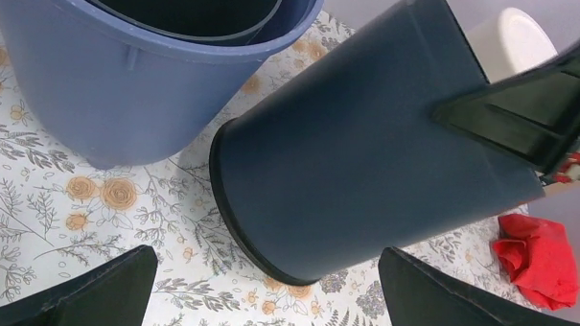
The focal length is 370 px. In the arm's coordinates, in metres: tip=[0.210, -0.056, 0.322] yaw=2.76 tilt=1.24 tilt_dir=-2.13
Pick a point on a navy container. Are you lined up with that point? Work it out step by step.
Navy container: at (337, 172)
Where the gripper would land, going straight down: (137, 301)
Error right in the picture: about 0.122 m
Error up in the picture: about 0.101 m
Picture right, in the arm's axes = (cos(yaw), sin(yaw)) = (cos(2.76), sin(2.76)) = (-0.928, 0.372)
Picture up, in the arm's axes = (-sin(yaw), cos(yaw)) = (-0.372, -0.928)
Move = error right * picture right + error up * picture up = 0.122 * (-0.928, 0.372) + 0.101 * (-0.372, -0.928) = (-0.151, -0.048) m
Target = tip + move = (0.210, -0.056) + (-0.151, -0.048) = (0.059, -0.104) m
Distance to move = sqrt((-0.151)^2 + (-0.048)^2) = 0.158 m
Lined up (within 0.02 m)? 0.158 >= 0.02, so no
